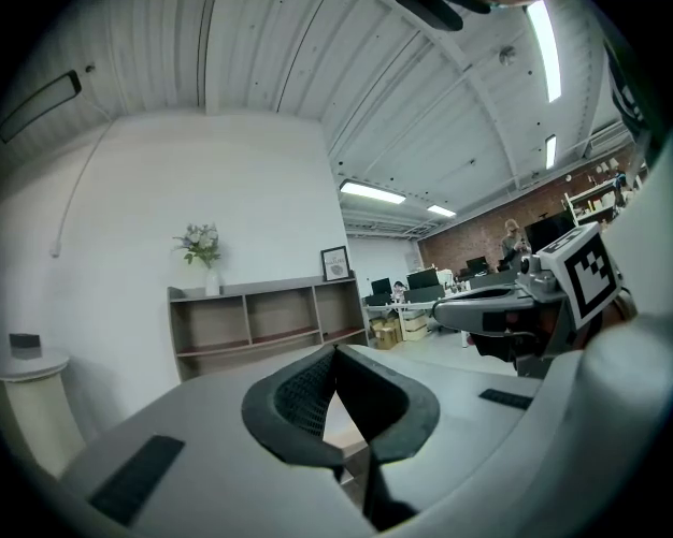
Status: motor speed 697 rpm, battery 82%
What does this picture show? A fisheye view past a gripper's dark jaws shows an office with a white wall, an open shelf holding flowers and a framed picture, desks with monitors, and a brick wall at the back.
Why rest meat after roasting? Resting helps the meat keep its juices when it is cut.
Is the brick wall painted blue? No, the brick wall is reddish-brown.
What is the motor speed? The motor speed is 697 rpm.
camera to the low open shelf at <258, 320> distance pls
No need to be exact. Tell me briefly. Around 0.7 metres.
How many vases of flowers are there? There is one vase of flowers.
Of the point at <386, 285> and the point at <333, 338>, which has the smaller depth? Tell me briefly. The closer one is the point at <333, 338>.
